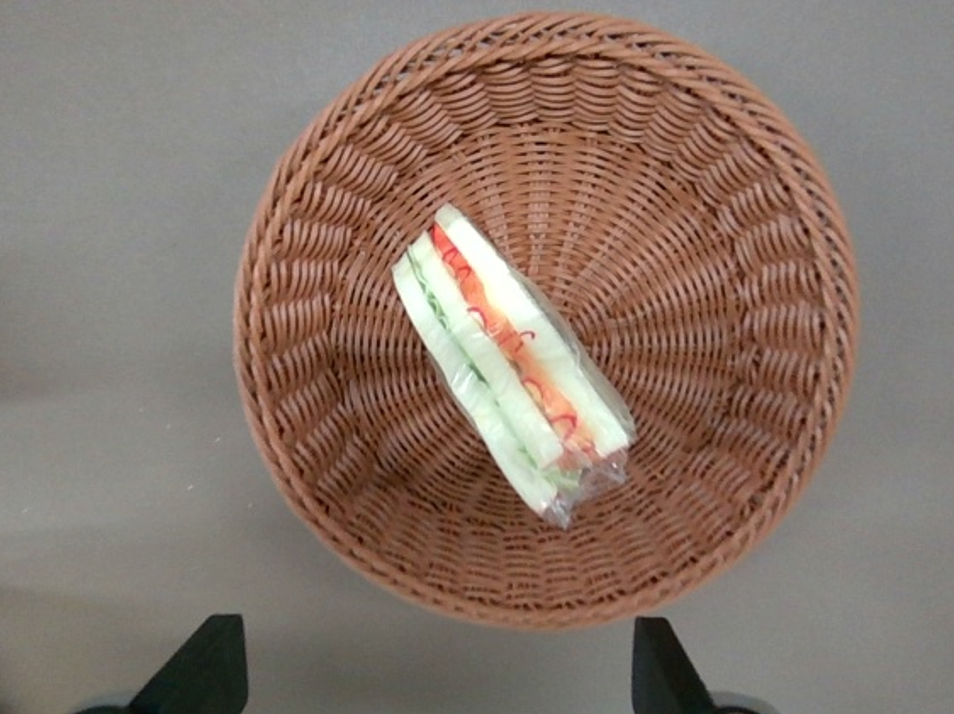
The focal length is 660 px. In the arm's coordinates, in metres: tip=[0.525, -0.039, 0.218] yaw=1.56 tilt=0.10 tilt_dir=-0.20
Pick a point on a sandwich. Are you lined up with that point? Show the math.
Sandwich: at (510, 362)
Going straight down, the gripper lands at: (476, 408)
Error right in the picture: about 0.019 m
Error up in the picture: about 0.044 m
Picture right, in the arm's axes = (cos(yaw), sin(yaw)) = (cos(1.56), sin(1.56)) = (0.011, 1.000)
Picture up, in the arm's axes = (-sin(yaw), cos(yaw)) = (-1.000, 0.011)
Move = error right * picture right + error up * picture up = 0.019 * (0.011, 1.000) + 0.044 * (-1.000, 0.011) = (-0.044, 0.019) m
Target = tip + move = (0.525, -0.039) + (-0.044, 0.019) = (0.481, -0.020) m
Distance to move = sqrt((-0.044)^2 + 0.019^2) = 0.048 m
Lined up (within 0.02 m)? 0.048 >= 0.02, so no
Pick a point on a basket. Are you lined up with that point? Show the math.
Basket: at (727, 204)
Going straight down, the gripper lands at: (476, 408)
Error right in the picture: about 0.126 m
Error up in the picture: about 0.108 m
Picture right, in the arm's axes = (cos(yaw), sin(yaw)) = (cos(1.56), sin(1.56)) = (0.011, 1.000)
Picture up, in the arm's axes = (-sin(yaw), cos(yaw)) = (-1.000, 0.011)
Move = error right * picture right + error up * picture up = 0.126 * (0.011, 1.000) + 0.108 * (-1.000, 0.011) = (-0.107, 0.127) m
Target = tip + move = (0.525, -0.039) + (-0.107, 0.127) = (0.418, 0.088) m
Distance to move = sqrt((-0.107)^2 + 0.127^2) = 0.166 m
Lined up (within 0.02 m)? 0.166 >= 0.02, so no
